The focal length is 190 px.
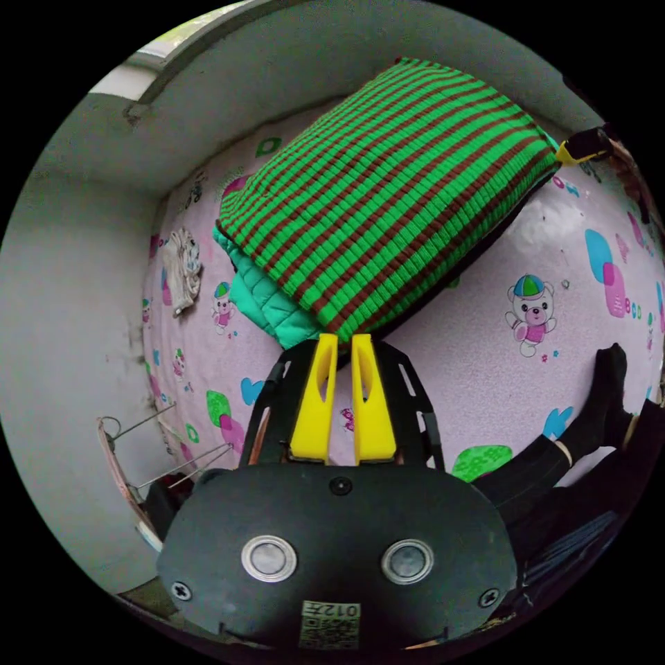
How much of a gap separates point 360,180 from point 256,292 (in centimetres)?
14.4

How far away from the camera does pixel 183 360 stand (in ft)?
1.553

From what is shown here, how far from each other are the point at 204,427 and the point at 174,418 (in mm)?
241

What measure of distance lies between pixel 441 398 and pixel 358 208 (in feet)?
0.847

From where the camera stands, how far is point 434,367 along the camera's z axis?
250mm

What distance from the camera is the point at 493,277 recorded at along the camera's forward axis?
0.685 feet

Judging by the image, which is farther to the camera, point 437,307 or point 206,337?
point 206,337

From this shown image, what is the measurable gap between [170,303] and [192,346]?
195mm

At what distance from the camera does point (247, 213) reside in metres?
0.160

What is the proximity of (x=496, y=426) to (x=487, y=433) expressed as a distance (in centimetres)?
1.8

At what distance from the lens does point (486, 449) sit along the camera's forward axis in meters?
0.222

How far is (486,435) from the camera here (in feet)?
0.732

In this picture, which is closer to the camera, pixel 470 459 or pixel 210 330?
pixel 470 459

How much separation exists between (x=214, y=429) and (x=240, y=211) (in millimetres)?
527

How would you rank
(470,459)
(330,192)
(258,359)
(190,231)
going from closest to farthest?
1. (330,192)
2. (470,459)
3. (258,359)
4. (190,231)

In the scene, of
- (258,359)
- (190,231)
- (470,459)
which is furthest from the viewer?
(190,231)

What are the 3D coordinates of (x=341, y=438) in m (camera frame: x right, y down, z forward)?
(0.013, 0.170, 0.305)

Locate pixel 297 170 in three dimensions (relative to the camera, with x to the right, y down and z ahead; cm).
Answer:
(-3.3, -15.1, 13.6)

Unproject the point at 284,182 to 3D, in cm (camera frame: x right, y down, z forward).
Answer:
(-4.6, -14.4, 14.3)

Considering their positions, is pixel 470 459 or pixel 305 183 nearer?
pixel 305 183

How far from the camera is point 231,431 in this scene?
0.415 m

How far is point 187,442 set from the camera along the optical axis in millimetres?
539

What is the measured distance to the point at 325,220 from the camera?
0.138 meters
